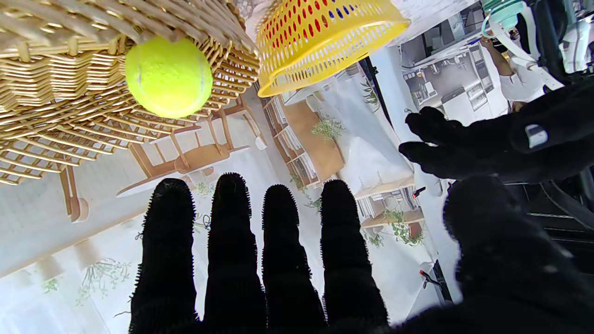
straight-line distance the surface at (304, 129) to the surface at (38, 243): 86 cm.
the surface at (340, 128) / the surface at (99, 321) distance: 95 cm.
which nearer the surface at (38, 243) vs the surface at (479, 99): The surface at (38, 243).
